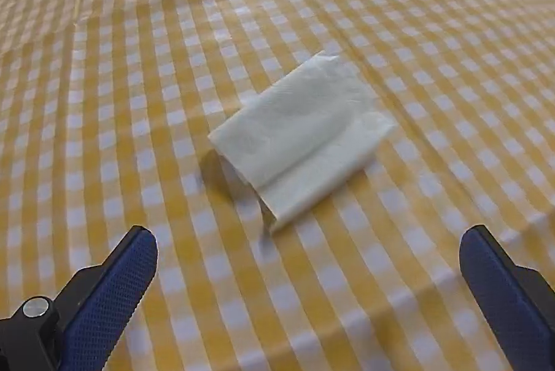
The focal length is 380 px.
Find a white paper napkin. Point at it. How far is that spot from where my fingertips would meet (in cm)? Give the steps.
Where the fingertips would meet: pixel (306, 227), depth ~ 13.1 cm
White paper napkin: pixel (314, 127), depth ~ 17.8 cm
Ahead = object depth - fingertip depth = 17.8 - 13.1 = 4.7 cm
Right of the fingertips ~ 0.3 cm
Down from the fingertips ~ -3.6 cm
Straight-line distance = sqrt(ahead**2 + right**2 + down**2) = sqrt(4.7**2 + 0.3**2 + (-3.6)**2) = 5.9 cm
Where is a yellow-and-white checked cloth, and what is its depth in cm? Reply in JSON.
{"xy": [324, 368], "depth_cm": 12.8}
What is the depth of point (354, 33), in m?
0.267
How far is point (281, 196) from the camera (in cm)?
16.7
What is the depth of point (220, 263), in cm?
15.6
